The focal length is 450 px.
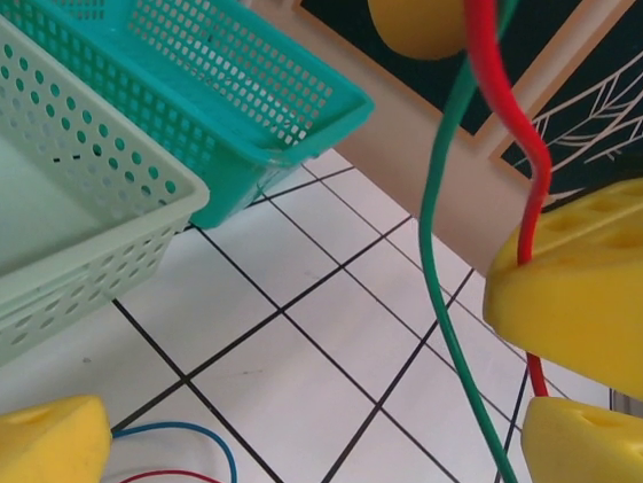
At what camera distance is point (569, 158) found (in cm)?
53.2

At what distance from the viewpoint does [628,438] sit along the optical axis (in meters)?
0.07

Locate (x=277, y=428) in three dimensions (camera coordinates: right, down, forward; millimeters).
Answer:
(-27, 114, 272)

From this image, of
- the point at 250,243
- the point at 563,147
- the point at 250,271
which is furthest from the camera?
the point at 563,147

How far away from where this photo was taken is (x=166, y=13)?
0.52 m

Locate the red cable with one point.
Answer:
(538, 164)

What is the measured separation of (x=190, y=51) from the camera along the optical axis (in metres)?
0.53

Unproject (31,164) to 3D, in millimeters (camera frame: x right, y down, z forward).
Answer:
(-208, -55, 319)

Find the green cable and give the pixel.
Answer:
[438,296]

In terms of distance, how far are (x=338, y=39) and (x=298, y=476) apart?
560mm

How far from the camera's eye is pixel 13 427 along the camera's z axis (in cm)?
7.4

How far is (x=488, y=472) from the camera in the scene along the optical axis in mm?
331

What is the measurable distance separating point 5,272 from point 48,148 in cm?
10.0

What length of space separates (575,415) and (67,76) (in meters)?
0.32

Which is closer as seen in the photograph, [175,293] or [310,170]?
[175,293]

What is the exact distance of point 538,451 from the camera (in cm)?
8.9

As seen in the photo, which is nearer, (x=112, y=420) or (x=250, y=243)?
(x=112, y=420)

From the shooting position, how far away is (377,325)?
39.2cm
